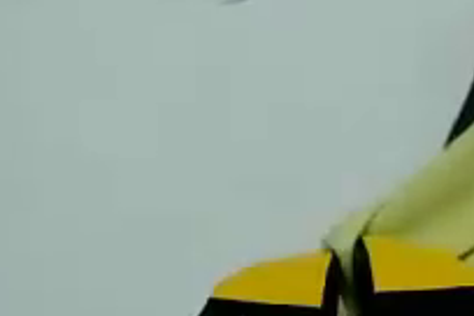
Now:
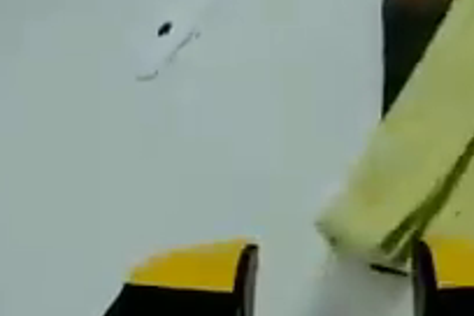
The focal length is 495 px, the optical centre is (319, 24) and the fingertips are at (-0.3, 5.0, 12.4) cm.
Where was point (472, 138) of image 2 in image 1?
out of view
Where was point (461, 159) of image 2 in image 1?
out of view
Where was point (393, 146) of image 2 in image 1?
[442, 180]
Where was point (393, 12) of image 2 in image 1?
out of view
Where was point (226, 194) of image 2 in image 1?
[273, 148]
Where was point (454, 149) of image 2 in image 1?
out of view
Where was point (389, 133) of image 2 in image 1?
[445, 164]
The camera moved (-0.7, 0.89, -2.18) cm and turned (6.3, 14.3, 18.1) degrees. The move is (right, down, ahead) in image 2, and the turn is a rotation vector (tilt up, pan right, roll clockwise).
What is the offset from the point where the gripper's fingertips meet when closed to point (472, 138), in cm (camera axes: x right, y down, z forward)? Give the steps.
Match in image 1: out of view, so can't triangulate
Depth by eye ≈ 14.9 cm
Right of the camera ≈ 4.9 cm
Down from the camera ≈ 3.6 cm
Offset = (right, down, depth) - fingertips = (4.9, 3.6, 14.9) - (-0.3, 5.0, 12.4) = (5.2, -1.4, 2.5) cm
Between the fingers? no
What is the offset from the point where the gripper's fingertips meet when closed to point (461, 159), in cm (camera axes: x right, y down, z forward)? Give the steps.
Match in image 1: out of view, so can't triangulate
Depth by eye ≈ 14.6 cm
Right of the camera ≈ 4.4 cm
Down from the camera ≈ 4.2 cm
Offset = (right, down, depth) - fingertips = (4.4, 4.2, 14.6) - (-0.3, 5.0, 12.4) = (4.7, -0.8, 2.2) cm
Between the fingers? no
